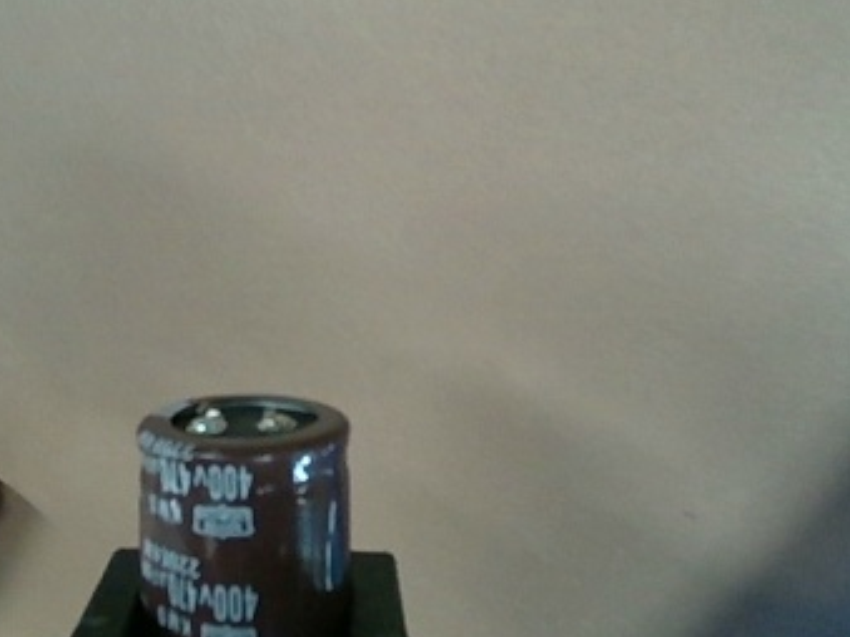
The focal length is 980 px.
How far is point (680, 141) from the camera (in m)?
0.223
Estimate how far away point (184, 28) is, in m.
0.243
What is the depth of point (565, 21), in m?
0.223
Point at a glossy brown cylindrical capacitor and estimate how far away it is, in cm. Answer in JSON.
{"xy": [244, 472], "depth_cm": 13.2}
